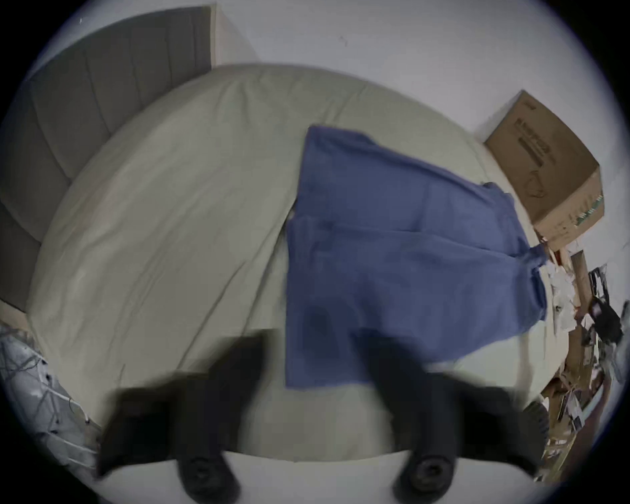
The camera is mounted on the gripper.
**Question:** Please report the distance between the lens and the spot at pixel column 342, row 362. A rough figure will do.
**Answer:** Approximately 14 centimetres.

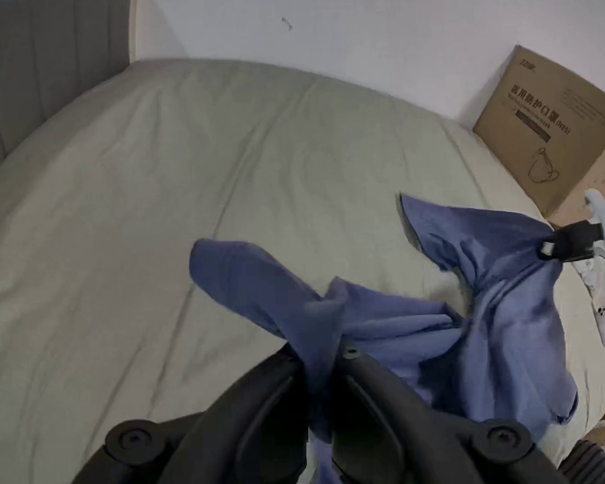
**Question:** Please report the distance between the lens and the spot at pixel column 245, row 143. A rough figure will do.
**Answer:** Approximately 39 centimetres.

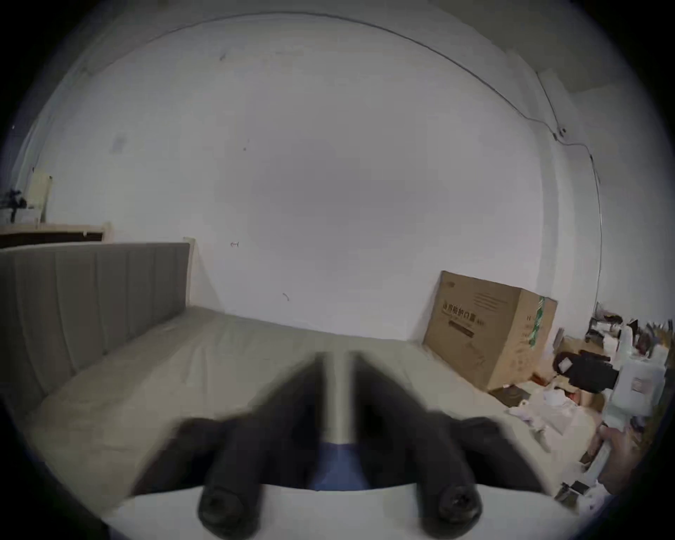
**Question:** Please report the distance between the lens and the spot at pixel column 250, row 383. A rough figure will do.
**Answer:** Approximately 53 centimetres.

